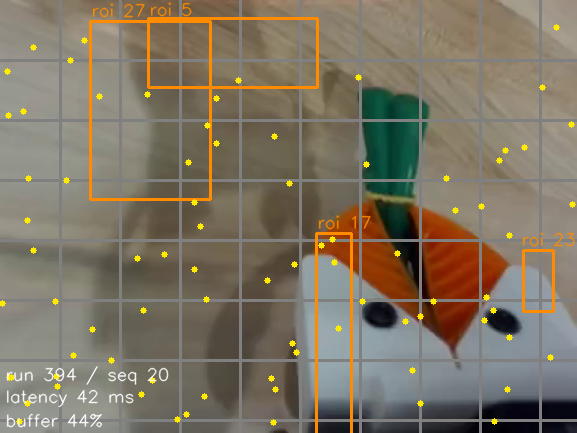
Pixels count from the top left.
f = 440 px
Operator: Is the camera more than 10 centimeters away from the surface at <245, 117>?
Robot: yes
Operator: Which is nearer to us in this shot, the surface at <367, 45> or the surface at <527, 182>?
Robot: the surface at <367, 45>
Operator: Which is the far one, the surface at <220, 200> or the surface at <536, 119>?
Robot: the surface at <536, 119>
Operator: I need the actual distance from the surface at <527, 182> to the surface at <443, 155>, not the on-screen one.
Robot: around 8.5 centimeters
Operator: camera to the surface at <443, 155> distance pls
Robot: around 26.5 centimeters
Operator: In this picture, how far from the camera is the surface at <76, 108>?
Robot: around 17.3 centimeters
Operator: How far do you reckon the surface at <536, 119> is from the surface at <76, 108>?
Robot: around 27.6 centimeters
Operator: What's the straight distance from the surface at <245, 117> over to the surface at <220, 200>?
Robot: around 4.1 centimeters
